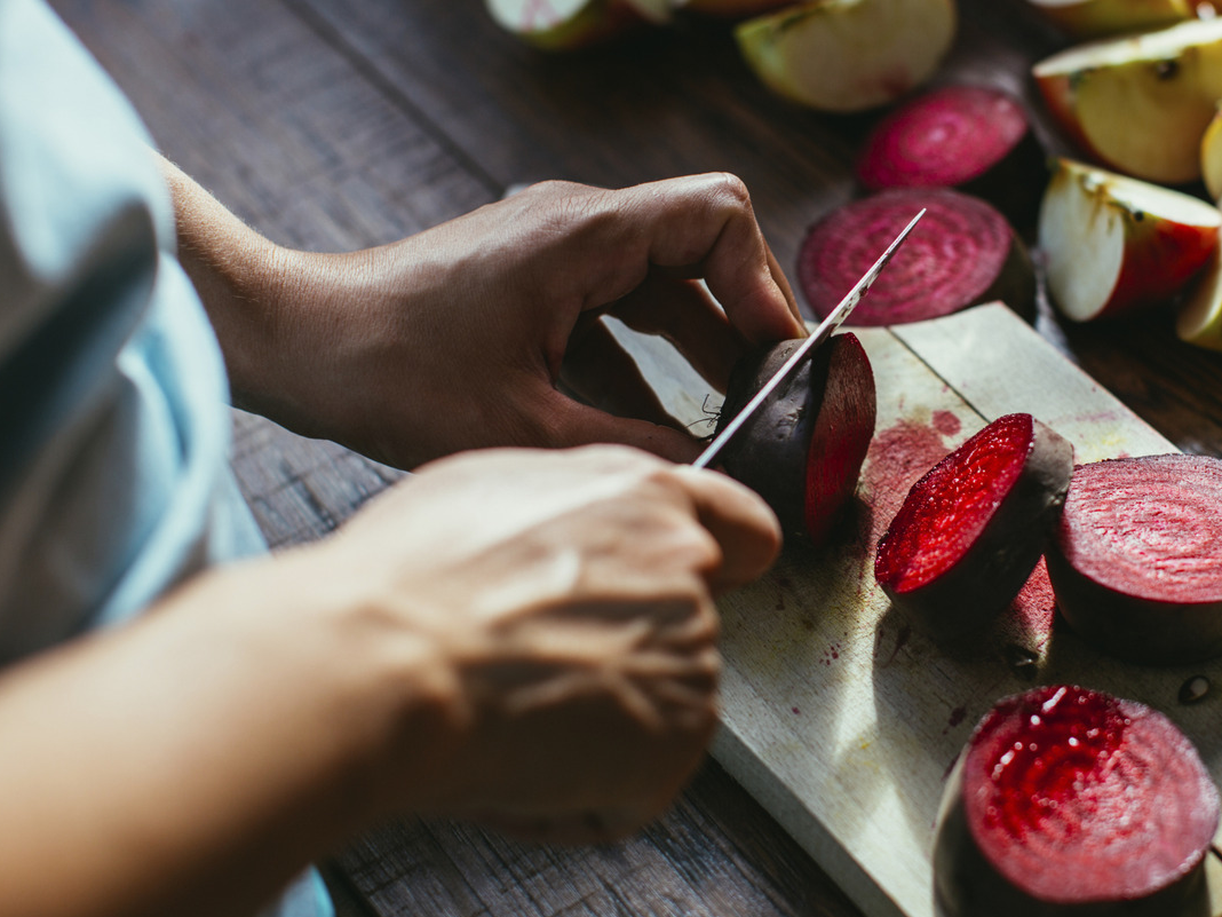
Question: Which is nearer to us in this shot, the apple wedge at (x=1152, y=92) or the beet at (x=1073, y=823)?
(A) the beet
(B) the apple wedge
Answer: A

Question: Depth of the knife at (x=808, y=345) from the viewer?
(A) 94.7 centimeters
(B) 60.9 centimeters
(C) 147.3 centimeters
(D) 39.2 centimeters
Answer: D

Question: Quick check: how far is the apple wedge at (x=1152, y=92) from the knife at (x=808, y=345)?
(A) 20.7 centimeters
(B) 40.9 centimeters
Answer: A

